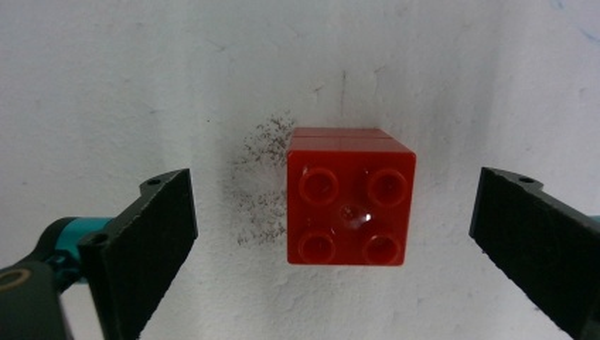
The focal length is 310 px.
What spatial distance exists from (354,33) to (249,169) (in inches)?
2.41

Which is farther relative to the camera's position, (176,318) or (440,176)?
(176,318)

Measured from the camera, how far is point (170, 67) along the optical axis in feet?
0.356

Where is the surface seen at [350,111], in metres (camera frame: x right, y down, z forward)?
(0.018, -0.021, 0.111)

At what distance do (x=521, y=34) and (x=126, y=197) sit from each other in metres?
0.157

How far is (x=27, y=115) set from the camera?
115 mm

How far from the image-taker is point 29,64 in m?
0.109

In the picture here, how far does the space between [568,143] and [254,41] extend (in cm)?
12.1

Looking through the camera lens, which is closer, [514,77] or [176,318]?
[514,77]

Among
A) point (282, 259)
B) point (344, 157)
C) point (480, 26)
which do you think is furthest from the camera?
point (282, 259)

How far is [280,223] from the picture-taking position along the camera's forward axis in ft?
0.406

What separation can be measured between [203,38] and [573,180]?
0.148 m

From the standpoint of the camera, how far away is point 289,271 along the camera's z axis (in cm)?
13.0

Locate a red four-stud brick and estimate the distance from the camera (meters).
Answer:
(350,206), 0.076 meters

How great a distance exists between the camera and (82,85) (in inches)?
4.37

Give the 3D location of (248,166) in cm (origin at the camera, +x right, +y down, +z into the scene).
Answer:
(-2.0, -0.1, 11.8)

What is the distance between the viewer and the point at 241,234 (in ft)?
0.412

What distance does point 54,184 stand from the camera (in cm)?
12.2
